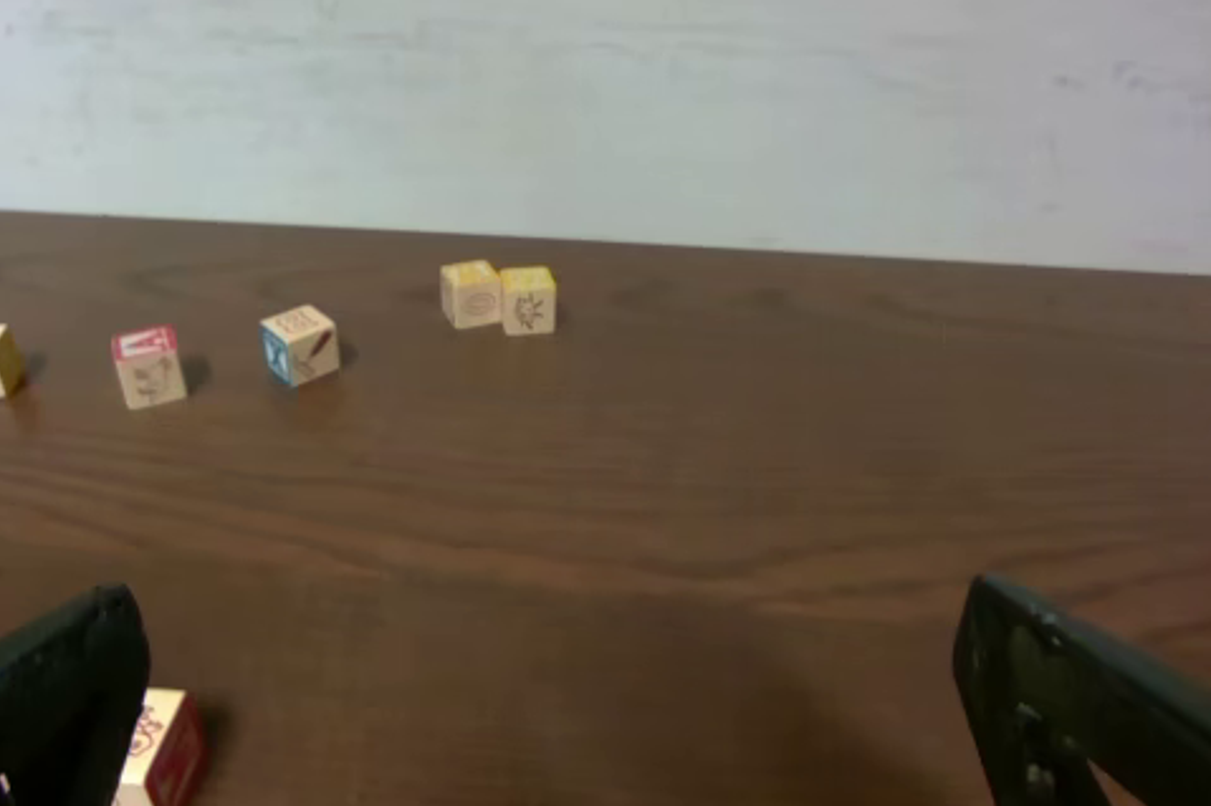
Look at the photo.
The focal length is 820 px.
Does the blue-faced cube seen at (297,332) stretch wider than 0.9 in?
Yes
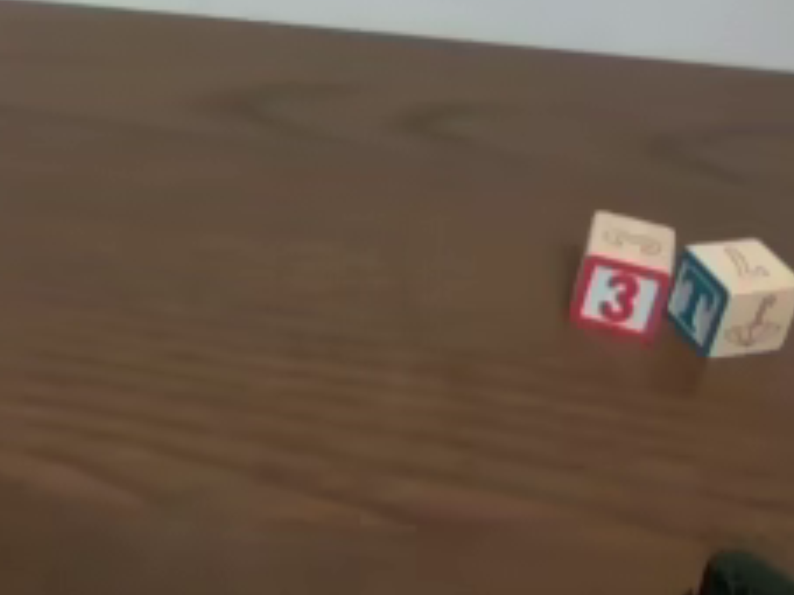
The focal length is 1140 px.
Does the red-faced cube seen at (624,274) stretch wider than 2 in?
No
